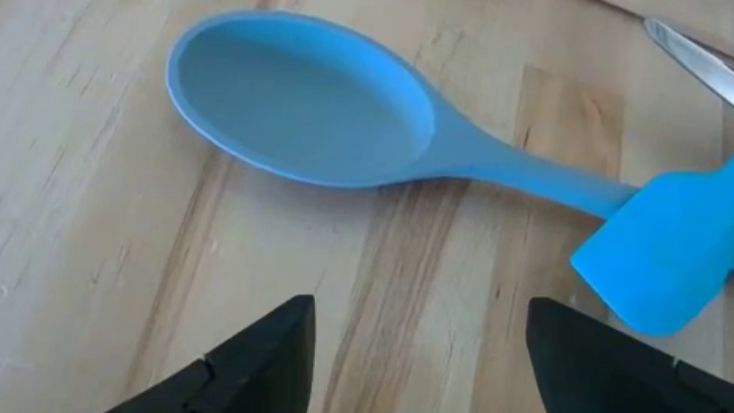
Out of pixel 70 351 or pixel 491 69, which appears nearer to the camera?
pixel 70 351

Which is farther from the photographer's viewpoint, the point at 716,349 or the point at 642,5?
the point at 642,5

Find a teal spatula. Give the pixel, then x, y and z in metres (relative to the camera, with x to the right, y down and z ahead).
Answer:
[663, 248], at (0.091, 0.013, 0.152)

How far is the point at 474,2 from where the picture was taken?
0.204 meters

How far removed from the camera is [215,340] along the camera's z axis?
0.146 m

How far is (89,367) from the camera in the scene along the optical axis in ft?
0.456

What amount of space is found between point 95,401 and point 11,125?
8.9cm

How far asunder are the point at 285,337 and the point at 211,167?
0.095 meters

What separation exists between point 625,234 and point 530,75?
7.5cm

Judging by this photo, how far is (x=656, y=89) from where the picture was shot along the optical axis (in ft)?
0.666

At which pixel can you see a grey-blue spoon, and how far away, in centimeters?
(342, 108), 16.1 centimeters

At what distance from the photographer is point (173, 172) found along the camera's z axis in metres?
0.162

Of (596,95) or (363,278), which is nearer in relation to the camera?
(363,278)

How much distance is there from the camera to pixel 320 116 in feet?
0.520

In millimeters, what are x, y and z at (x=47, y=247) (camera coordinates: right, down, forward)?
(-93, 12, 148)

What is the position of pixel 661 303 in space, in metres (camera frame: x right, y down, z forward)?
(0.087, 0.029, 0.145)

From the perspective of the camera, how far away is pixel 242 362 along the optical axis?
0.074 meters

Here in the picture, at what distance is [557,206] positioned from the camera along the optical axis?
178 millimetres

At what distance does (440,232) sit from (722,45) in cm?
15.5
